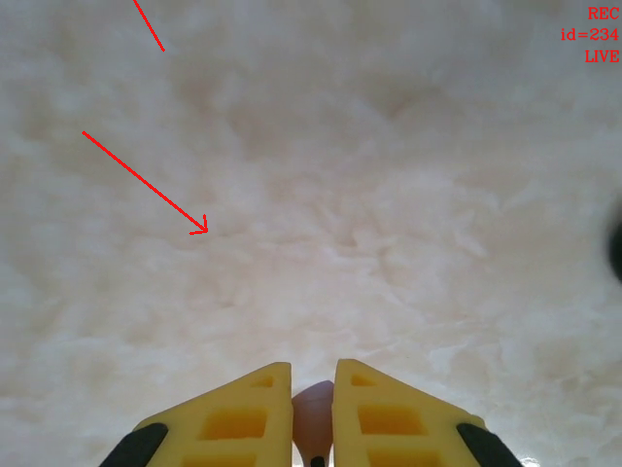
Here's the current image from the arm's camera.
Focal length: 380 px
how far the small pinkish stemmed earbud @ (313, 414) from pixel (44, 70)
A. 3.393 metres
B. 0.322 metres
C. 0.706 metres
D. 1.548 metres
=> B
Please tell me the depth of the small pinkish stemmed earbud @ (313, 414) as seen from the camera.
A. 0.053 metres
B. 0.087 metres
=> B
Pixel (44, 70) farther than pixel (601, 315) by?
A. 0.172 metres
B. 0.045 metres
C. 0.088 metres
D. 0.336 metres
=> C
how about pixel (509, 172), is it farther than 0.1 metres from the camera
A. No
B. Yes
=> B
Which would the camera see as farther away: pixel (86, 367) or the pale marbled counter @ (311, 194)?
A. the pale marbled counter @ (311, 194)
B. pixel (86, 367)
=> B
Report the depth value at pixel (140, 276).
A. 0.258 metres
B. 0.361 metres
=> A
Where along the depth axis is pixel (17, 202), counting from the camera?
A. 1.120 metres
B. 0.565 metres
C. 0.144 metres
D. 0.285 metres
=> D
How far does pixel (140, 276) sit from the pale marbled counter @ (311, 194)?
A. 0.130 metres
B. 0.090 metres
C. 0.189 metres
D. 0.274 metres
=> A
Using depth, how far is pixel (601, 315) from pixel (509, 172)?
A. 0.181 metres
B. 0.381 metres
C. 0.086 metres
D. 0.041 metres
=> C
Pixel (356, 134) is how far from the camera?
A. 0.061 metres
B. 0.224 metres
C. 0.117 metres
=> B
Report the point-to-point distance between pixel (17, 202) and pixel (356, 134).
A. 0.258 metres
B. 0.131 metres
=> A
